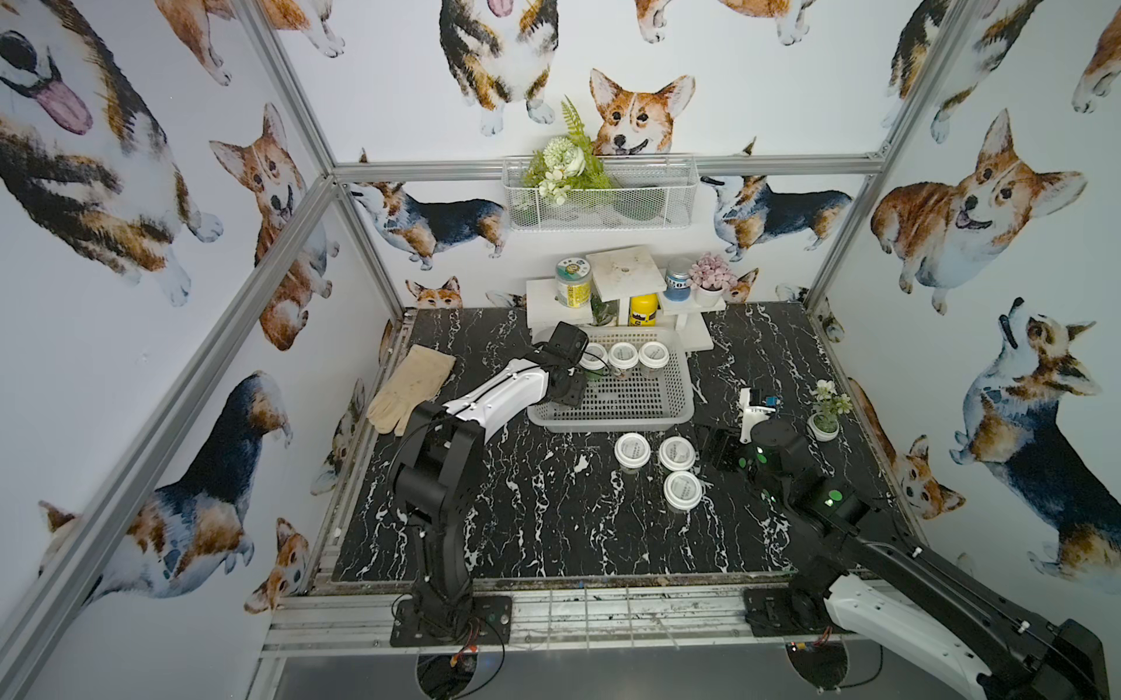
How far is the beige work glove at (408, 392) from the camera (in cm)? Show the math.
Opposite edges: (377, 433), (440, 351)
Physical span ~ 24.7 cm
Span in the image = sqrt((440 - 377)**2 + (433 - 351)**2) = 103 px
Focal length ~ 440 px
Distance from the camera = focal length * physical span / span in the image = 440 * 24.7 / 103 = 105.5 cm
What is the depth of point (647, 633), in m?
0.743
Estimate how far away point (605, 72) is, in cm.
83.1
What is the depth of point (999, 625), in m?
0.435
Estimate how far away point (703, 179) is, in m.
0.997
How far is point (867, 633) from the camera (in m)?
0.598
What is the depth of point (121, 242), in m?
0.514
